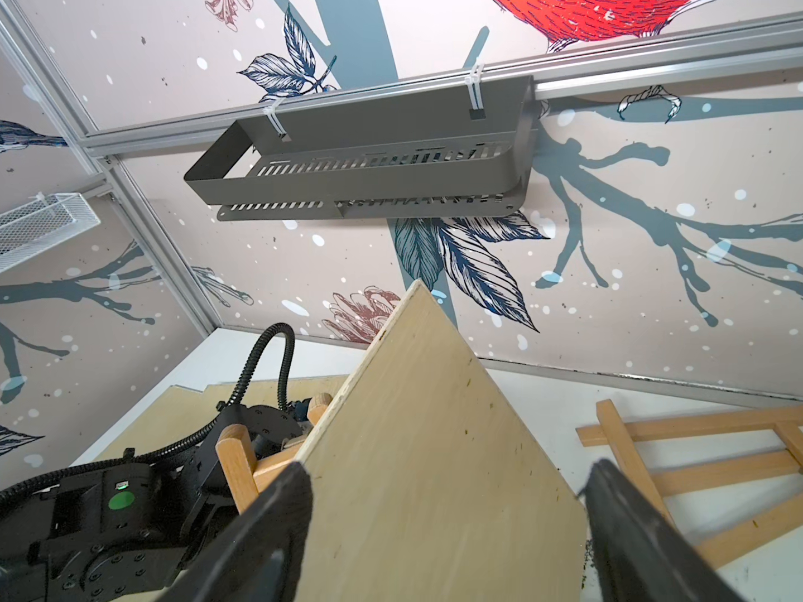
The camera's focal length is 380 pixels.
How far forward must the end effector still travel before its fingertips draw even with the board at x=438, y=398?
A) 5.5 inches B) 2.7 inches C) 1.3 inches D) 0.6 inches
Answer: A)
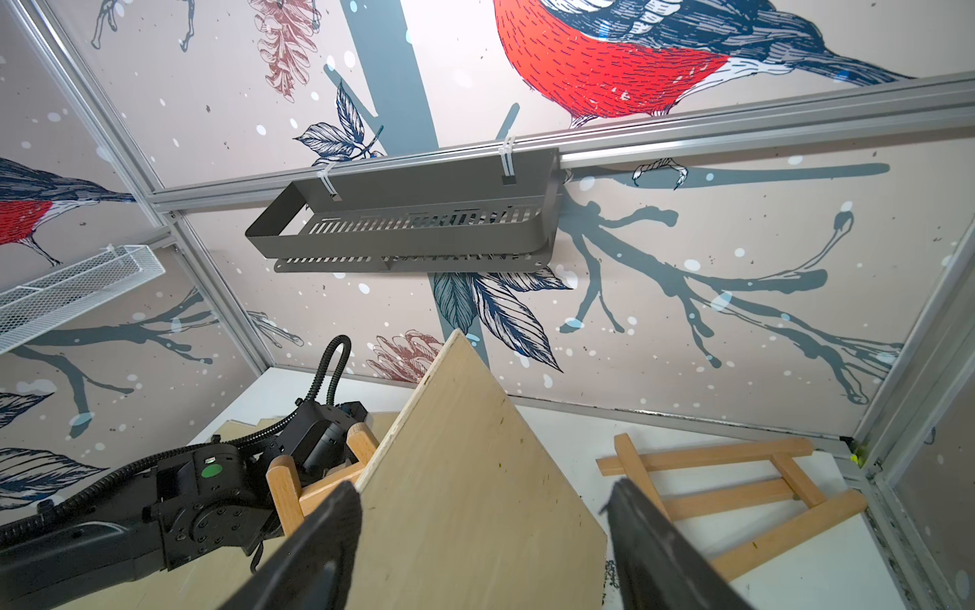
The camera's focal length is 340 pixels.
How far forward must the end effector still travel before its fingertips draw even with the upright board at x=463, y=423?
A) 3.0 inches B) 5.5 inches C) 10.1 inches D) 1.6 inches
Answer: B)
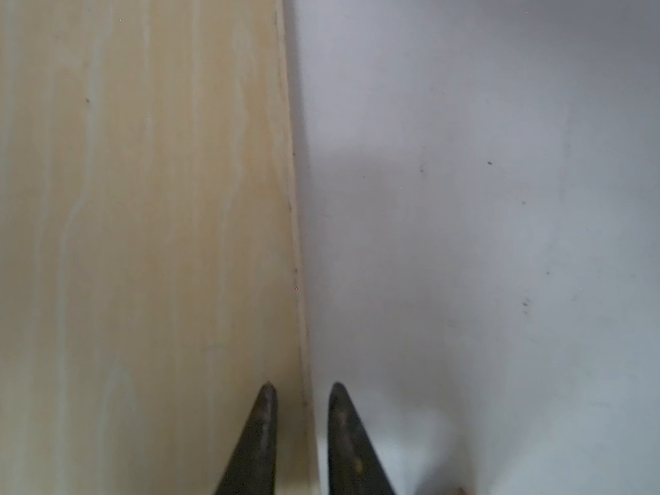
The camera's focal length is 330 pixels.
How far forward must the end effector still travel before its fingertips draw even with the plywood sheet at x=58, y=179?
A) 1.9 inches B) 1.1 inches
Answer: B)
